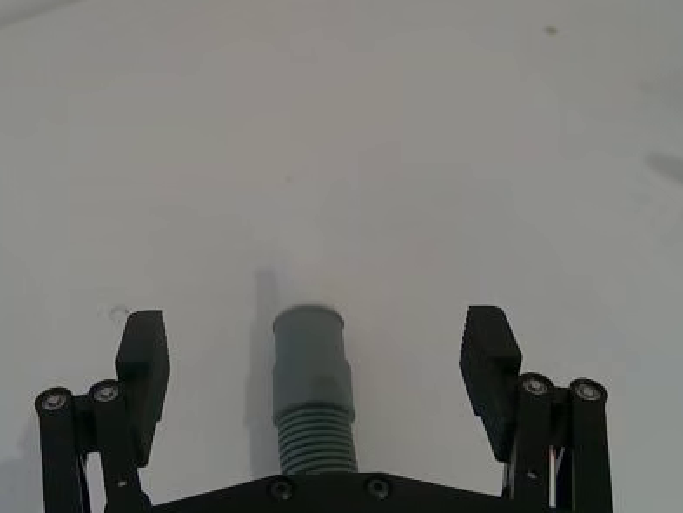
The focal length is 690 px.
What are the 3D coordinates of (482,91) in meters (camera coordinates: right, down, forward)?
(0.061, -0.072, 0.305)

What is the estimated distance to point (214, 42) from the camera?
1.036ft

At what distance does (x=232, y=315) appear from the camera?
9.33 inches

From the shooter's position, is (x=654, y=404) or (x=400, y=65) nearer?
(x=654, y=404)

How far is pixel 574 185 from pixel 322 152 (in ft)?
0.330

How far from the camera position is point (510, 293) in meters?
0.247

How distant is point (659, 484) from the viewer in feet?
0.710

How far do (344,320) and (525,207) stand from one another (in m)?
0.087

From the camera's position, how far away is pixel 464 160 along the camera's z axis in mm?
281

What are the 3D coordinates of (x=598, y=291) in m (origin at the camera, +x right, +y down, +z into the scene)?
(0.091, 0.012, 0.249)

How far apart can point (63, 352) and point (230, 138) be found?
0.110 metres

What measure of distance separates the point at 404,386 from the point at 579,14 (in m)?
0.215

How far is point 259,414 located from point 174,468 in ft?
0.102

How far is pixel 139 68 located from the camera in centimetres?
30.6

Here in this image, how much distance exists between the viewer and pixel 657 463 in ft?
0.720

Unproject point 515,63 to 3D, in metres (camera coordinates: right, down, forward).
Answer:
(0.078, -0.087, 0.315)

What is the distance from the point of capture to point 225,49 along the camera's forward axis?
1.028 feet

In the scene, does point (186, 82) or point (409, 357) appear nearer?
point (409, 357)

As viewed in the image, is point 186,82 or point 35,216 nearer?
point 35,216

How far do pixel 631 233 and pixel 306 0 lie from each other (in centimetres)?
18.6

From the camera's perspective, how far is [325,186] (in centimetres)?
27.1
